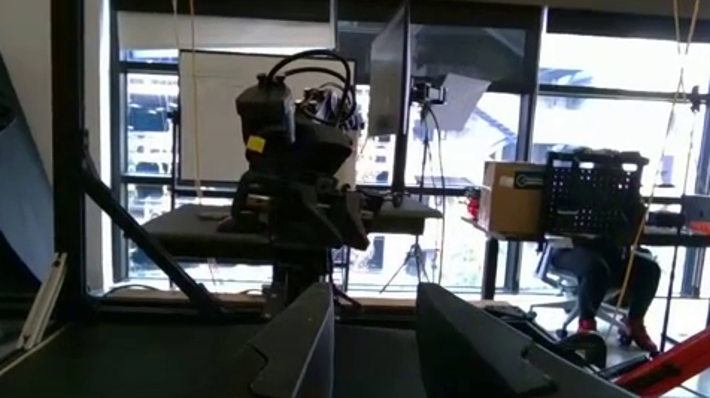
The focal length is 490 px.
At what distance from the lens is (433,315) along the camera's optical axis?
9.0 centimetres

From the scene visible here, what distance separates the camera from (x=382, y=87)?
156.6 centimetres

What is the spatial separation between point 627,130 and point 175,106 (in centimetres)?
329.6

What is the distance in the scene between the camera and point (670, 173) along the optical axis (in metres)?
3.777

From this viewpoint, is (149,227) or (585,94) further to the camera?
(585,94)

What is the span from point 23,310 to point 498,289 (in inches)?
131.25

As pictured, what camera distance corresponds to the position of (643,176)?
2506mm

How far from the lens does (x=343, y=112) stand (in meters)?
0.610

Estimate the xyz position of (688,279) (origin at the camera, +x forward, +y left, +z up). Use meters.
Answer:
(3.549, -2.411, -0.587)

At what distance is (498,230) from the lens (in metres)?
2.552

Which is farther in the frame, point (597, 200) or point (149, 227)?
point (597, 200)

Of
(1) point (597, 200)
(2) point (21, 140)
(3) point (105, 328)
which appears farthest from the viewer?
(2) point (21, 140)

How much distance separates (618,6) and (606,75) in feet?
1.541

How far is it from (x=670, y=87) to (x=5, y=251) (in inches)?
181.03

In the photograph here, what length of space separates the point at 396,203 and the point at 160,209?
2812 millimetres

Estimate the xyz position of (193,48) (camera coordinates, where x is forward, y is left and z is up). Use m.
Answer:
(3.122, 1.048, 0.970)

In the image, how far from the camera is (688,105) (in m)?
3.727

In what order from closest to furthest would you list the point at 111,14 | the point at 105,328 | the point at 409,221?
1. the point at 105,328
2. the point at 409,221
3. the point at 111,14

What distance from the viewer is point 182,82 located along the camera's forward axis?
3.131 metres

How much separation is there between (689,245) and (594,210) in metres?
0.632

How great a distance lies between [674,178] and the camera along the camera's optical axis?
12.393 ft

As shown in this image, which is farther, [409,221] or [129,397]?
[409,221]

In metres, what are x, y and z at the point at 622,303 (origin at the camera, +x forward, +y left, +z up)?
(2.980, -1.633, -0.641)
